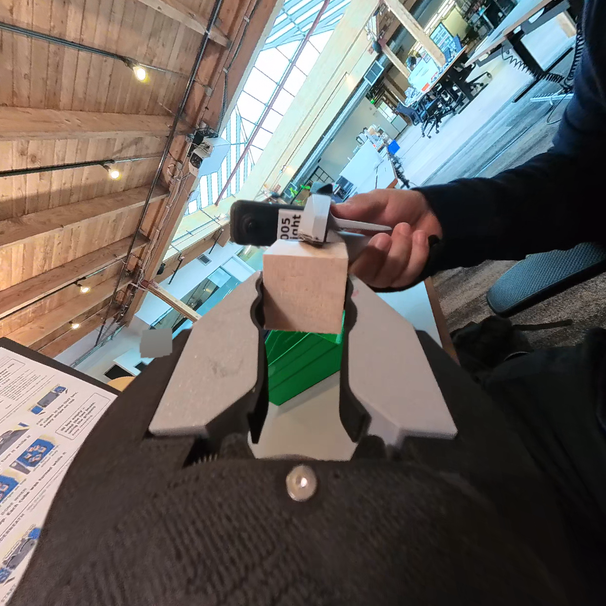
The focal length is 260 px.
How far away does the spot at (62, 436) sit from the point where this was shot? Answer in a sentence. It's about 47.8 centimeters away.
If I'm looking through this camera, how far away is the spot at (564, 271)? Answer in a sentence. It's roughly 34.1 centimeters from the lens.
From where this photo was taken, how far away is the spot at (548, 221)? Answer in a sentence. It's about 29.3 centimeters away.
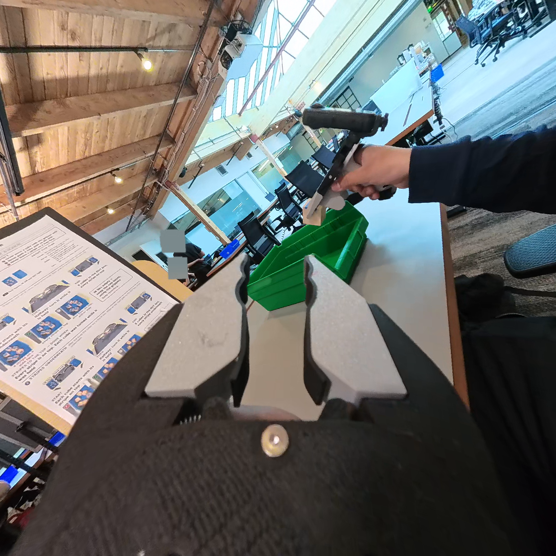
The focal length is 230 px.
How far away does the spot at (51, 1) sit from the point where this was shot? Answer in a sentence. It's about 182.4 centimeters away.
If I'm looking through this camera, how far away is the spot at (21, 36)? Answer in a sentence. It's roughly 209.5 centimeters from the lens.
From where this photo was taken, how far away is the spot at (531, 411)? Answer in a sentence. It's about 27.0 centimeters away.
